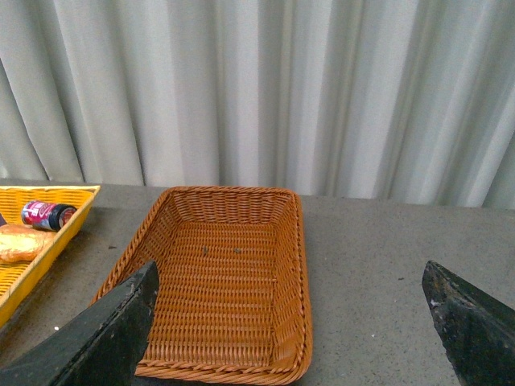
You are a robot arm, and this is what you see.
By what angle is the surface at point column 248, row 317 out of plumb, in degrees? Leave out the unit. 88
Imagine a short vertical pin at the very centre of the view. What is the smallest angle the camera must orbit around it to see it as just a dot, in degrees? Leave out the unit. 61
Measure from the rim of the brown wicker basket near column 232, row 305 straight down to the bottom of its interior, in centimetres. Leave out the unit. 5
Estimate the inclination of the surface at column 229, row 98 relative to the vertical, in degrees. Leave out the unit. 1
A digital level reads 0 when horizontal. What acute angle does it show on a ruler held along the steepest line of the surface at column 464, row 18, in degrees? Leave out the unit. 88
